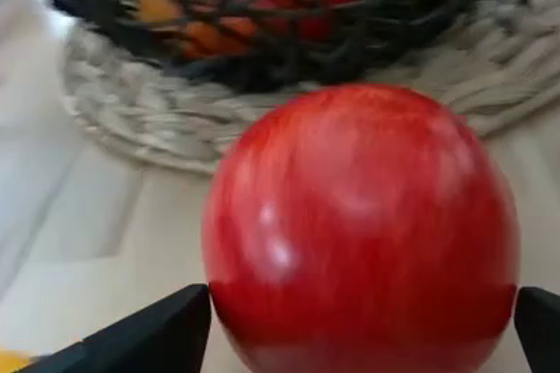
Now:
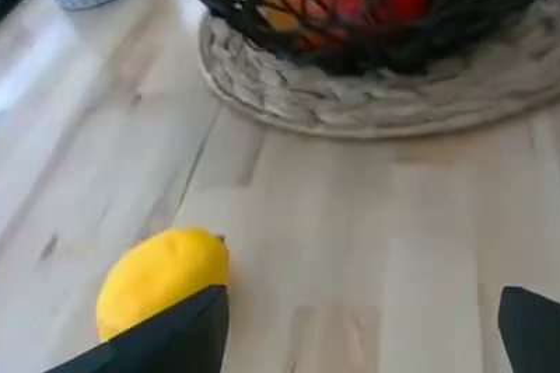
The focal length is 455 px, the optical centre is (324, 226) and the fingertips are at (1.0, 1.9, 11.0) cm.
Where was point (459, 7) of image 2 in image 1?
out of view
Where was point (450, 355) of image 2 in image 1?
out of view
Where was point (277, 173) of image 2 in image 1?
[158, 231]
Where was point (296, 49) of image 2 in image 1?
[180, 55]
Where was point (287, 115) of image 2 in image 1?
[175, 148]
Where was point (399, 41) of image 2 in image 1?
[328, 37]
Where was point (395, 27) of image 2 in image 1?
[320, 9]
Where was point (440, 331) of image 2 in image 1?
out of view
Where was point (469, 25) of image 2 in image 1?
[420, 16]
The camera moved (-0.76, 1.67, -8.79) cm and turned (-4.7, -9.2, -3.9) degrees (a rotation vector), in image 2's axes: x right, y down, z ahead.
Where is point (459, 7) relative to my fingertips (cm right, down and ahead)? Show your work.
Same point in image 1: out of view, so can't triangulate
Depth by eye ≈ 24.5 cm
Right of the camera ≈ 7.4 cm
Down from the camera ≈ -11.9 cm
From the fingertips = (right, down, depth) − fingertips = (7.4, -11.9, 24.5) − (1.0, 1.9, 11.0) = (6.4, -13.8, 13.5) cm
Between the fingers? no
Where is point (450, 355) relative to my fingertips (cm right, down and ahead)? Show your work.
Same point in image 1: out of view, so can't triangulate
Depth by eye ≈ 19.3 cm
Right of the camera = (x − centre x) × depth ÷ focal length = (450 − 324) × 19.3 ÷ 455 = 5.3 cm
Down from the camera = (y − centre y) × depth ÷ focal length = (355 − 226) × 19.3 ÷ 455 = 5.5 cm
From the fingertips = (right, down, depth) − fingertips = (5.3, 5.5, 19.3) − (1.0, 1.9, 11.0) = (4.3, 3.6, 8.3) cm
Between the fingers? no
